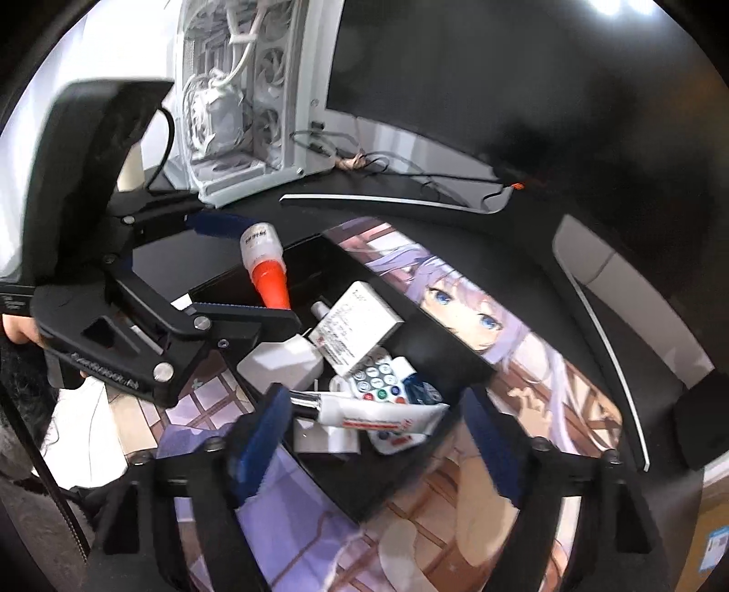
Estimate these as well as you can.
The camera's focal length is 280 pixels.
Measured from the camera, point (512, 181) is 224 millimeters away.
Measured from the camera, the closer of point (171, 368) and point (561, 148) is point (171, 368).
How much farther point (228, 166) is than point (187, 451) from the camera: 239 millimeters.
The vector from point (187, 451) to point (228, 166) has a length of 455 millimeters.
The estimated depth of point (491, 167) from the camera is 231 millimeters.
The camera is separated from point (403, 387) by 208 millimeters.
